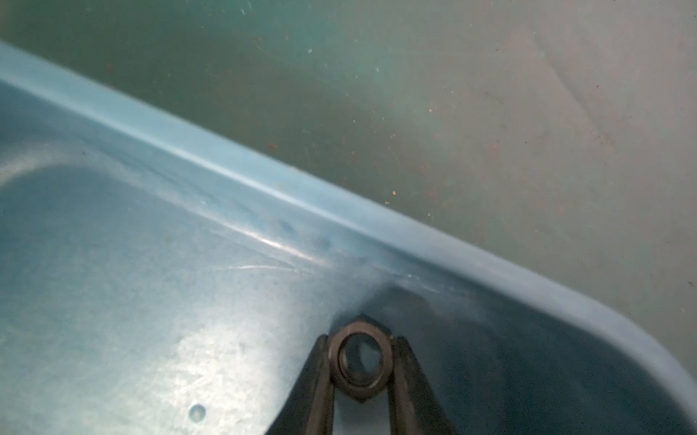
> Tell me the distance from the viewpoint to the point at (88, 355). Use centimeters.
Estimated at 9.2 centimetres.
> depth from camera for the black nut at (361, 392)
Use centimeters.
Its depth is about 8.0 centimetres.
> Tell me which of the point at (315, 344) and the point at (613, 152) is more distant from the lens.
The point at (613, 152) is more distant.
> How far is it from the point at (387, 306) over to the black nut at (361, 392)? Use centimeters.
~3.4 centimetres
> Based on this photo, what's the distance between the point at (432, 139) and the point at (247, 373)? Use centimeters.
12.7 centimetres
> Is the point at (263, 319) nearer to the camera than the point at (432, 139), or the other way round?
Going with the point at (263, 319).
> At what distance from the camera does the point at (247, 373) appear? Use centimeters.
Somewhere near 9.8 centimetres.
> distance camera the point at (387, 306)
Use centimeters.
10.7 centimetres, roughly.
